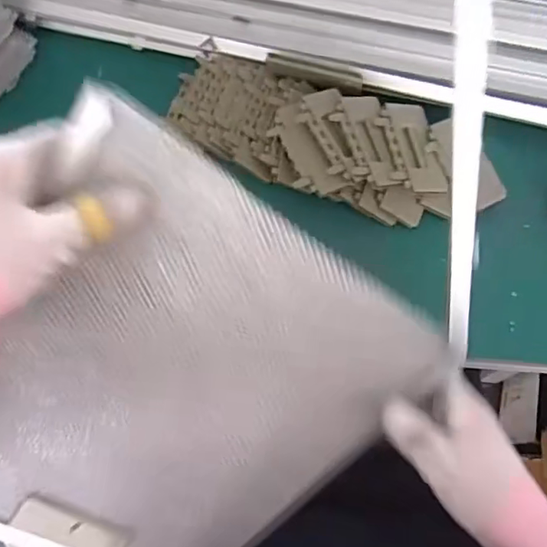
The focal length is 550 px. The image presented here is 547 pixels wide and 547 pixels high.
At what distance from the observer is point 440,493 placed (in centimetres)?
31.6

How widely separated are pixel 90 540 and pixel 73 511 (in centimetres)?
3.1

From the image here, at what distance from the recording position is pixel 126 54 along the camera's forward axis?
59.5 centimetres

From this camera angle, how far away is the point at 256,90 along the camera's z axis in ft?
1.743

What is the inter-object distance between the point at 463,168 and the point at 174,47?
14.42 inches

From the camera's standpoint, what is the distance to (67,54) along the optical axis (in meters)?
0.594

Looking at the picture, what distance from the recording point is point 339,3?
0.551 m

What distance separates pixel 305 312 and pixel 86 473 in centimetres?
21.8

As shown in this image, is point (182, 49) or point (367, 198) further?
point (182, 49)

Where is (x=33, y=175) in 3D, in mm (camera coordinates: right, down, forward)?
(-123, -48, 306)

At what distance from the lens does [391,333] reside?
0.344m

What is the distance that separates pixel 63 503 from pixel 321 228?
32.2 centimetres

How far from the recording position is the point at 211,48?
550 mm

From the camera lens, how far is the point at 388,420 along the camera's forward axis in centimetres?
33.2

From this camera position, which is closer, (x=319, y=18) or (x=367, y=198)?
(x=367, y=198)

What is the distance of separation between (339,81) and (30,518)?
17.63 inches

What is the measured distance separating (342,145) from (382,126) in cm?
4.3

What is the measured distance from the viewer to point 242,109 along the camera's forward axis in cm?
52.5

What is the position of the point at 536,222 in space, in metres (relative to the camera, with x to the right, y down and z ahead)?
(0.242, -0.044, 0.500)

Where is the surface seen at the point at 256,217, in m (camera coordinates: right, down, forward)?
(-0.009, -0.030, 0.333)
